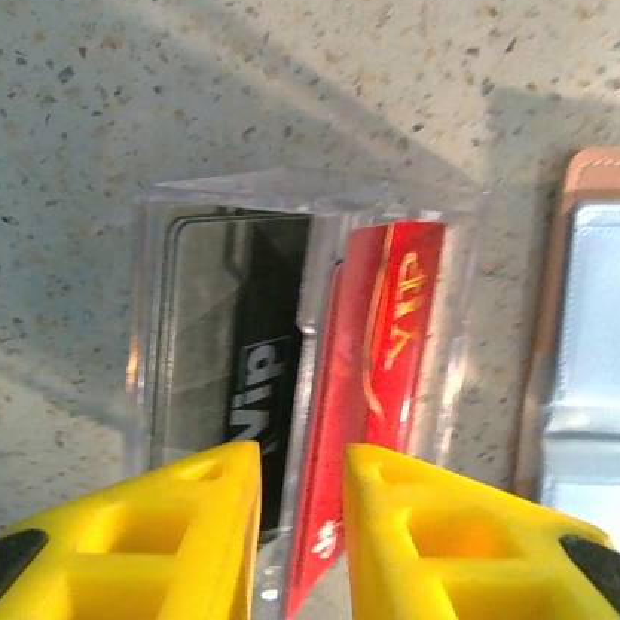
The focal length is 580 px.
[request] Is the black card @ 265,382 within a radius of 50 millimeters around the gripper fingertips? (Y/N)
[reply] Y
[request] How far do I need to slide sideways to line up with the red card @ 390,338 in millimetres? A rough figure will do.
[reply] 21 millimeters right
